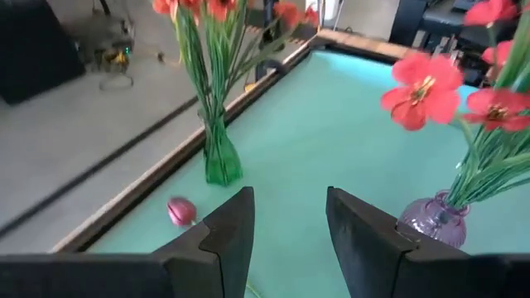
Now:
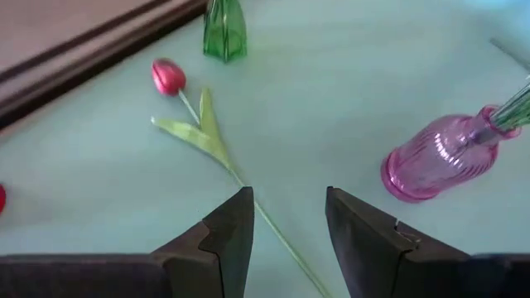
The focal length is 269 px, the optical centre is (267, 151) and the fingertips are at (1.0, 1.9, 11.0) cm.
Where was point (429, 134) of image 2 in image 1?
[406, 220]
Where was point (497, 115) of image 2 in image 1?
[448, 198]
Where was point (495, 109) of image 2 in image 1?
[446, 193]
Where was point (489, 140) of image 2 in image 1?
[451, 219]
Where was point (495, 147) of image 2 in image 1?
[461, 223]
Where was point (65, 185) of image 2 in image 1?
out of view
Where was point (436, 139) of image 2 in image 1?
[414, 223]
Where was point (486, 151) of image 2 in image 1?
[454, 226]
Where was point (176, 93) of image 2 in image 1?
[189, 223]
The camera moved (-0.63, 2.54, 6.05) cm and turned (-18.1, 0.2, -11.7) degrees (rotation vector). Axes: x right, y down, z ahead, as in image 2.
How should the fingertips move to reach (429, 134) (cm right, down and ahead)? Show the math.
Same point in image 1: (406, 220)
Lens distortion: small
With the camera's turn undone = (406, 220) rotated by (18.1, -0.2, 11.7) degrees = (391, 159)
Shift in x = 391 - 429 = -38 px
Pixels from centre = 391 - 267 = 124 px
Depth = (focal length * move right - pixels from centre * move ahead) / shift = (269 * (-0.63) - 124 * 6.05) / (-38) = (-169.47 - 750.2) / (-38) = -919.67 / (-38) = 24.2 cm
Right of the camera = (x - centre x) * depth / focal length = (429 - 267) * 24.2 / 269 = 14.6 cm
Down from the camera = (y - centre y) * depth / focal length = (134 - 151) * 24.2 / 269 = -1.5 cm
Offset = (right, down, depth) - fingertips = (14.6, -1.5, 24.2) - (1.0, 1.9, 11.0) = (13.6, -3.4, 13.2) cm
Between the fingers? no
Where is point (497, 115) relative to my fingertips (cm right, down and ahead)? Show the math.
Same point in image 1: (448, 198)
Lens distortion: small
With the camera's turn undone = (448, 198) rotated by (18.1, -0.2, 11.7) degrees = (438, 148)
Shift in x = 438 - 497 = -59 px
Pixels from centre = 438 - 267 = 171 px
Depth = (focal length * move right - pixels from centre * move ahead) / shift = (269 * (-0.63) - 171 * 6.05) / (-59) = (-169.47 - 1034.55) / (-59) = -1204.02 / (-59) = 20.4 cm
Right of the camera ≈ 17.7 cm
Down from the camera ≈ -2.8 cm
Offset = (right, down, depth) - fingertips = (17.7, -2.8, 20.4) - (1.0, 1.9, 11.0) = (16.7, -4.7, 9.4) cm
Between the fingers? no
